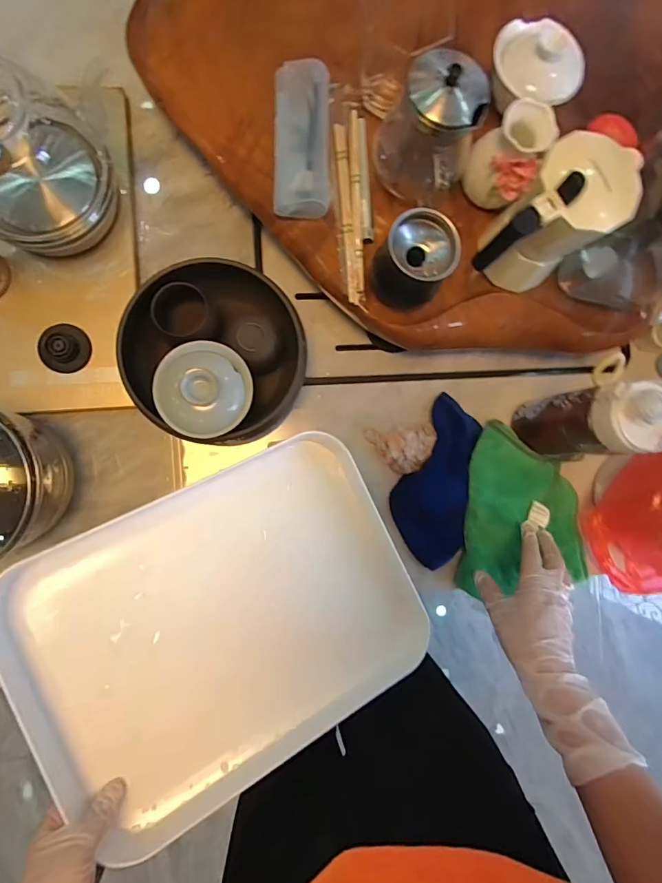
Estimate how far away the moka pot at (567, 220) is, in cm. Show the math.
Edge pixels: (622, 144), (506, 291)
Physical size ≈ 17.6 cm
Size in the image = √((622 − 506)² + (291 − 144)²) = 187 px
Focal length ≈ 440 px
Distance from the camera = focal length × physical size ÷ size in the image = 440 × 17.6 ÷ 187 = 41.4 cm
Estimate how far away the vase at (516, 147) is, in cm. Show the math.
Edge pixels: (538, 101), (478, 207)
Physical size ≈ 12.0 cm
Size in the image = √((538 − 478)² + (207 − 101)²) = 122 px
Distance from the camera = focal length × physical size ÷ size in the image = 440 × 12.0 ÷ 122 = 43.3 cm
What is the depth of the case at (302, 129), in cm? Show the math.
Edge pixels: (303, 59), (302, 219)
Physical size ≈ 16.0 cm
Size in the image = √((303 − 302)² + (219 − 59)²) = 160 px
Distance from the camera = focal length × physical size ÷ size in the image = 440 × 16.0 ÷ 160 = 44.0 cm
